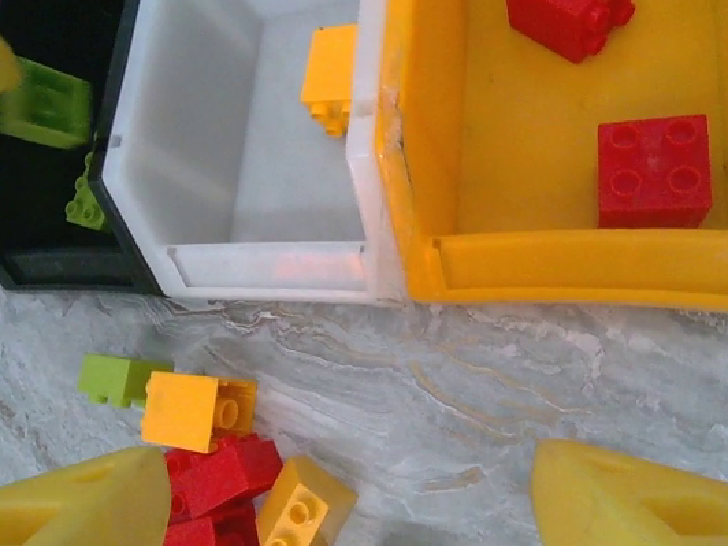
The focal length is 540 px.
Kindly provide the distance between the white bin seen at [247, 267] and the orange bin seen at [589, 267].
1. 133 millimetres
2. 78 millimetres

1. 133 millimetres

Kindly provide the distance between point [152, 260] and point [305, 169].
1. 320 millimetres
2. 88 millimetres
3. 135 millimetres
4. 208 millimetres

2. 88 millimetres

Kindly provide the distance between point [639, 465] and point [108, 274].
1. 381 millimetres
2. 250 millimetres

2. 250 millimetres

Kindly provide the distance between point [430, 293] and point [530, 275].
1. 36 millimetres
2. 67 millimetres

1. 36 millimetres

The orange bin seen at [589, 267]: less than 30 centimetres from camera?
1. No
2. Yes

2. Yes

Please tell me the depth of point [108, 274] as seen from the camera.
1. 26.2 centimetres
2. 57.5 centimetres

1. 26.2 centimetres

